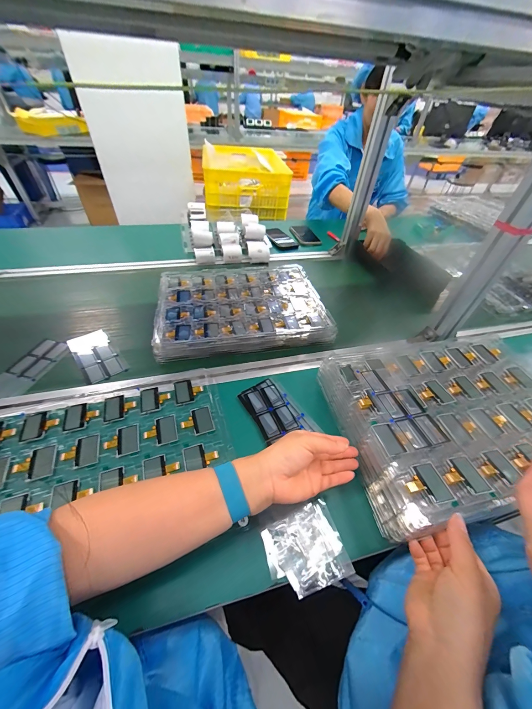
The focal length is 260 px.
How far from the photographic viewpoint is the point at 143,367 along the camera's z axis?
1.643 ft

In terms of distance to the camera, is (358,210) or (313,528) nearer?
(313,528)

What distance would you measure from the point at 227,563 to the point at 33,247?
4.030 feet

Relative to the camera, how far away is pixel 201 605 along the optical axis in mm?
287

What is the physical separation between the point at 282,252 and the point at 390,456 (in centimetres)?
71.0

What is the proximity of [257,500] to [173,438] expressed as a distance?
18.7 centimetres

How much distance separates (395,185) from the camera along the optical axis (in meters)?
1.137

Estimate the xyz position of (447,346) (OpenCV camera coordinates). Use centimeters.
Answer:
(34.4, -1.6, 50.1)

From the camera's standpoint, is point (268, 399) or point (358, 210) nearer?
point (268, 399)

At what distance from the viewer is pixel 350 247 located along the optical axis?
847mm

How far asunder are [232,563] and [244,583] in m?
0.024

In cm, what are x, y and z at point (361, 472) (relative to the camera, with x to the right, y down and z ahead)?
(13.6, 16.8, 37.8)

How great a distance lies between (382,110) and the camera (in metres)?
0.616

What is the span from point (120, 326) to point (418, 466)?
0.607 meters

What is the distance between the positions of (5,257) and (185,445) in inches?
45.40

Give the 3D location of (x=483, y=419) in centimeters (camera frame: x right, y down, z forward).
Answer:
(33.0, 9.8, 40.1)

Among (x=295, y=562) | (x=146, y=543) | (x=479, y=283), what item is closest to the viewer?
(x=146, y=543)

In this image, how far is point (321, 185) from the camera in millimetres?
942

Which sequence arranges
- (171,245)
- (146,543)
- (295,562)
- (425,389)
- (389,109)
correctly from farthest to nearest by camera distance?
(171,245), (389,109), (425,389), (295,562), (146,543)

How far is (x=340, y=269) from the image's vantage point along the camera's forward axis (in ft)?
2.819

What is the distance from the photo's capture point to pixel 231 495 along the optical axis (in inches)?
10.79

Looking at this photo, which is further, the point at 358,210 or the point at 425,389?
the point at 358,210

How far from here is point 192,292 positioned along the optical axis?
622 mm
